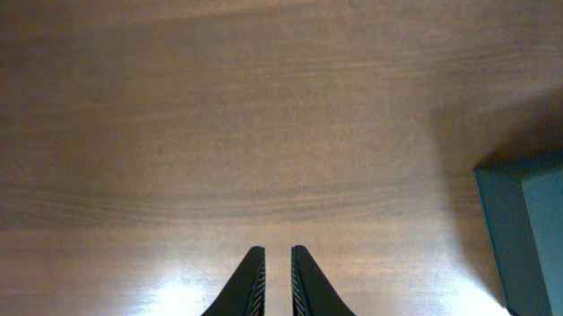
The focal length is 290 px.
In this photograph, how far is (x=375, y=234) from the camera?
0.37 m

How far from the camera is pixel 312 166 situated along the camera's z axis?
14.66 inches

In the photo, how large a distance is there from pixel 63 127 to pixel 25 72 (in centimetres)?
9.5

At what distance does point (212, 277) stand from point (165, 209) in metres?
0.11

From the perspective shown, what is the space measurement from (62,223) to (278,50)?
39.5 cm

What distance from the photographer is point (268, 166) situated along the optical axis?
379 millimetres

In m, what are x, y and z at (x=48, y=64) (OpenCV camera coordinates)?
(-0.327, -0.133, 0.403)

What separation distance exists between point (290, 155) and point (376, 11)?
0.20 meters

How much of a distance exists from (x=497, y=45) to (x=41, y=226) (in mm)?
655

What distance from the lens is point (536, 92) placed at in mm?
337

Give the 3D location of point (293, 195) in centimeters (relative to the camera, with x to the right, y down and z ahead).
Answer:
(1.6, 4.9, 37.8)

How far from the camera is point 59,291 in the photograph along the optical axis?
427 mm

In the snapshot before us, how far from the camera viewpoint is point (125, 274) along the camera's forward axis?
16.25 inches

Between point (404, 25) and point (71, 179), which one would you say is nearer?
point (404, 25)

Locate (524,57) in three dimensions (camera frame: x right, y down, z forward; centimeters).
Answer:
(28.2, -11.7, 33.6)

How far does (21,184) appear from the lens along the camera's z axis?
422 millimetres

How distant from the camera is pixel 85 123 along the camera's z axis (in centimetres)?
40.3

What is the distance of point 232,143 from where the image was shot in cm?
38.2

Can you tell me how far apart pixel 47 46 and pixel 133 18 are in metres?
0.13

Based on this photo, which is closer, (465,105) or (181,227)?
(465,105)

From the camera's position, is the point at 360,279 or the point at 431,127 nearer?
the point at 431,127
